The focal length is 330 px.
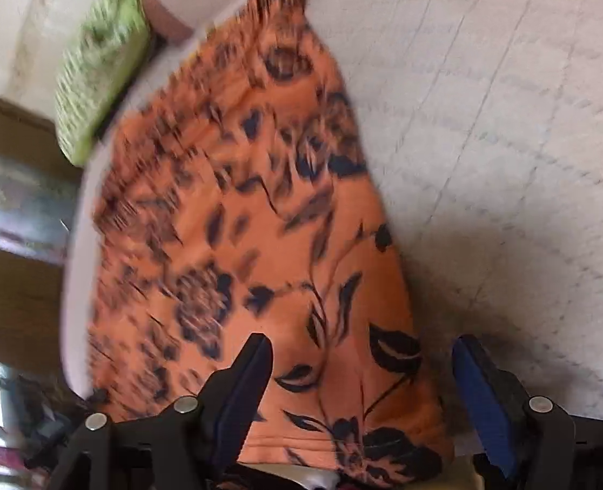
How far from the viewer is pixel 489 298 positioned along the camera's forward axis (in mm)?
113

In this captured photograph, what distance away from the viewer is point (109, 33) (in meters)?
0.567

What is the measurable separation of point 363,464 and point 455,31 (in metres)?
0.233

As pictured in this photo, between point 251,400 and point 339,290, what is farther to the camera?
point 339,290

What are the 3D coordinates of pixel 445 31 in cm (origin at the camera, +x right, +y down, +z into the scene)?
(8.2, -13.2, 15.9)

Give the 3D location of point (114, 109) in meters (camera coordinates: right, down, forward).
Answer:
(-0.525, -0.361, 0.753)

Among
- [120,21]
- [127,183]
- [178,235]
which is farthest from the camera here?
[120,21]

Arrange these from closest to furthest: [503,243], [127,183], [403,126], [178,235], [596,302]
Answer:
[596,302] → [503,243] → [403,126] → [178,235] → [127,183]

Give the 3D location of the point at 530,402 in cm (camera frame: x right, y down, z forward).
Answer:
(5.4, 3.9, 6.1)

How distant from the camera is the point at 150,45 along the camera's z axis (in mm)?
679

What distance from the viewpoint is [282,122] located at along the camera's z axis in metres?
0.212

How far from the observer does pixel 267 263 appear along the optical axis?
7.20 inches

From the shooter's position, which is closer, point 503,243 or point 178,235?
point 503,243

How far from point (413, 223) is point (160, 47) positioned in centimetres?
87.2

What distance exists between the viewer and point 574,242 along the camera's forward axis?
93 mm

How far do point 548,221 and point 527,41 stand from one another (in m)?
0.102

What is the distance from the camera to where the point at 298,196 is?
0.182 meters

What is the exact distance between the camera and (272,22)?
266 millimetres

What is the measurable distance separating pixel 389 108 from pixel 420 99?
0.065 ft

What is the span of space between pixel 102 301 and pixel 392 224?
1.413 ft

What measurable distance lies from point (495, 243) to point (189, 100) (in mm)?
358

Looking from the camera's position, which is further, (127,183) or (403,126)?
(127,183)

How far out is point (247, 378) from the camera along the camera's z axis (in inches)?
3.62
